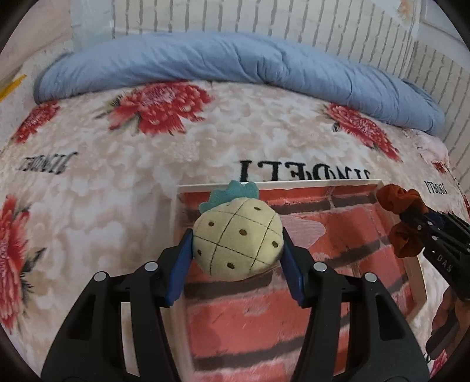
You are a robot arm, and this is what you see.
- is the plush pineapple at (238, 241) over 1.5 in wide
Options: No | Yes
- Yes
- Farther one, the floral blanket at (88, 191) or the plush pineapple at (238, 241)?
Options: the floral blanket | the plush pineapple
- the floral blanket
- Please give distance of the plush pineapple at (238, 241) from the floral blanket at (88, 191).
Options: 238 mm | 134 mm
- 238 mm
